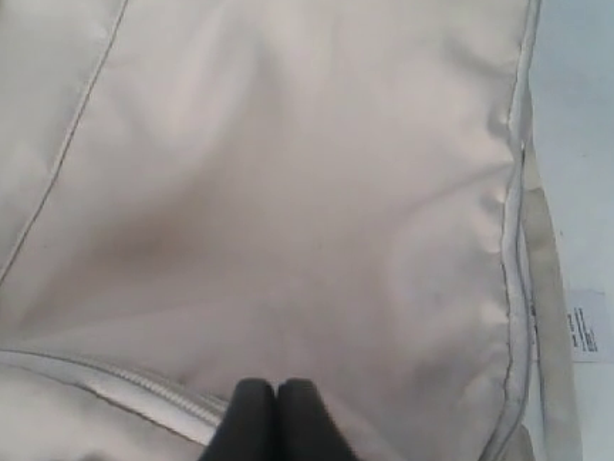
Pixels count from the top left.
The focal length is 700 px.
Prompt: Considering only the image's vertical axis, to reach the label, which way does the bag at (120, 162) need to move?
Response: down

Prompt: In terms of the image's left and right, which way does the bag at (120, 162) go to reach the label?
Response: right

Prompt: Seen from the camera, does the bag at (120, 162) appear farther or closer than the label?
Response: closer

